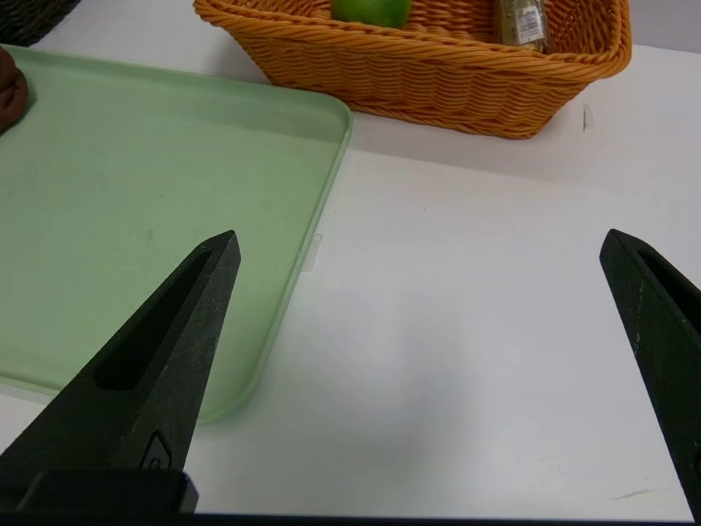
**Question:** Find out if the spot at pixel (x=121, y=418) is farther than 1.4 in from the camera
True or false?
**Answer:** True

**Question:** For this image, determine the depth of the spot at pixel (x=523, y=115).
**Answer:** Its depth is about 13 in.

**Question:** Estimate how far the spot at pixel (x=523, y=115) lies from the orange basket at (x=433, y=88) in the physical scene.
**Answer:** The distance is about 3 in.

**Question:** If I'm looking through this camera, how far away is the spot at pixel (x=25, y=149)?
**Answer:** It's about 15 in away.

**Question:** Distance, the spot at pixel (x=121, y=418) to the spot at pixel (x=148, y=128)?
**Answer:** roughly 14 in

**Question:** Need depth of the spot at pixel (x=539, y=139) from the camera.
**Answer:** The camera is 15 in from the spot at pixel (x=539, y=139).

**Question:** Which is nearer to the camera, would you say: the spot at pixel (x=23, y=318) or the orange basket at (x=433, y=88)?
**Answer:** The spot at pixel (x=23, y=318) is closest.

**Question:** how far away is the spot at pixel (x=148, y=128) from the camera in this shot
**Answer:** It's about 15 in away.

